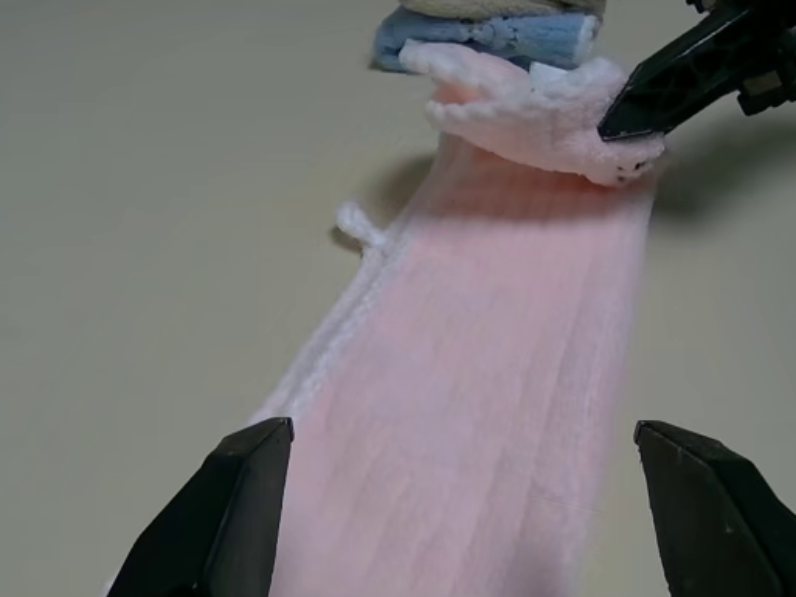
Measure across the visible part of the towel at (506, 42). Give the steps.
Physical size ~ 16.4 cm
Endpoints: (376, 38), (591, 46)
Size in the image = sqrt((591 - 376)**2 + (46 - 38)**2) = 215 px
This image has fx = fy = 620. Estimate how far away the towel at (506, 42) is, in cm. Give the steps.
Distance from the camera = focal length * physical size / size in the image = 620 * 16.4 / 215 = 47.3 cm
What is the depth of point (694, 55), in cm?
25.7
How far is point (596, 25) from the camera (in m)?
0.458
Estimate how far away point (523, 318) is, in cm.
26.4
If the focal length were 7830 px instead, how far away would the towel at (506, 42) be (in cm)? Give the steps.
Distance from the camera = focal length * physical size / size in the image = 7830 * 16.4 / 215 = 597.3 cm
